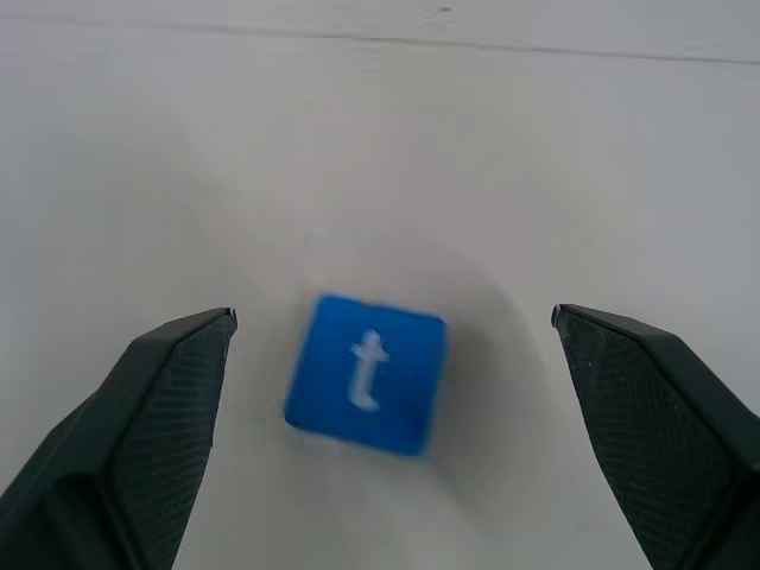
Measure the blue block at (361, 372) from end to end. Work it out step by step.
Physical size ≈ 3.0 cm
Edges: (299, 358), (434, 389)
Size in the image = √((434 − 299)² + (389 − 358)²) = 139 px
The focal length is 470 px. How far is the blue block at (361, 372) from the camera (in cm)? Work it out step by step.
Depth = focal length × physical size / size in the image = 470 × 3.0 / 139 = 10.1 cm
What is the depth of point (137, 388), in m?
0.064
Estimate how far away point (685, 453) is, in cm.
6.1
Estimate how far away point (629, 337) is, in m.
0.074
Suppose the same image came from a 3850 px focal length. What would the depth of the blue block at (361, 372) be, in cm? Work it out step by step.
Depth = focal length × physical size / size in the image = 3850 × 3.0 / 139 = 83.1 cm
